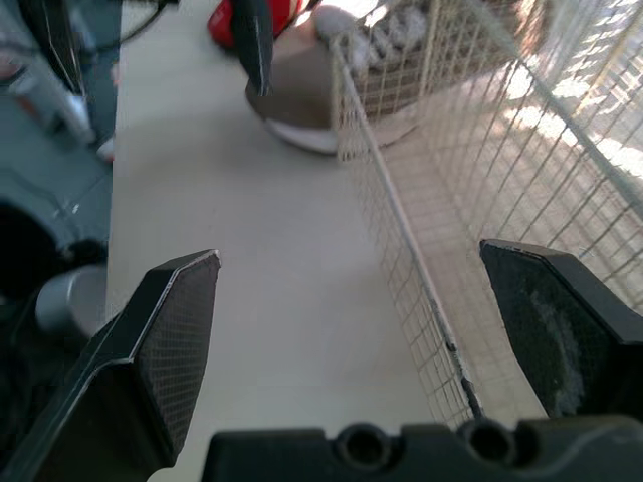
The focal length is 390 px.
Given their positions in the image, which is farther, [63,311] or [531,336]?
[63,311]

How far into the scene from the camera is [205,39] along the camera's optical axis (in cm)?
42.7

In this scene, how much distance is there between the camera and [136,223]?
305mm

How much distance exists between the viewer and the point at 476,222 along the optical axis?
292 mm

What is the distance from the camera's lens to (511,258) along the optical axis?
0.285 ft

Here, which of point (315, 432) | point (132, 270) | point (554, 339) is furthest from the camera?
point (132, 270)

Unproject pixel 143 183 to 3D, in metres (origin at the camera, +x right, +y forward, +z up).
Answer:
(-0.147, 0.325, 0.049)

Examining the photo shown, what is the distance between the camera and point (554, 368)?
7.1 centimetres

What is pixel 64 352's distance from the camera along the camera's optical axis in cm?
36.2

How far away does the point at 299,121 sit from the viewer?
1.013 feet

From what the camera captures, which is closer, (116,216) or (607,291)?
(607,291)

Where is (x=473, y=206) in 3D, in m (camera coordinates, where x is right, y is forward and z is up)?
(0.120, 0.299, 0.028)

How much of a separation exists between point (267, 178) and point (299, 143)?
3.9 cm

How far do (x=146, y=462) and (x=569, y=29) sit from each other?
344 mm

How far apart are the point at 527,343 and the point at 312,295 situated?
0.636 feet

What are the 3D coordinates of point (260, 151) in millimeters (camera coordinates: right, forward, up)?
(-50, 335, 78)

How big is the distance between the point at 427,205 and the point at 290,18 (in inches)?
10.86

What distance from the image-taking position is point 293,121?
12.15 inches

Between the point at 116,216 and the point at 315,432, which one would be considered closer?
the point at 315,432

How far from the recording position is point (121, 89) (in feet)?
1.274

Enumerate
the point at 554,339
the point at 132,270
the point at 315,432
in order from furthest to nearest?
the point at 132,270, the point at 554,339, the point at 315,432

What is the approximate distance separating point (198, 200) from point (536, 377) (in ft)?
0.921
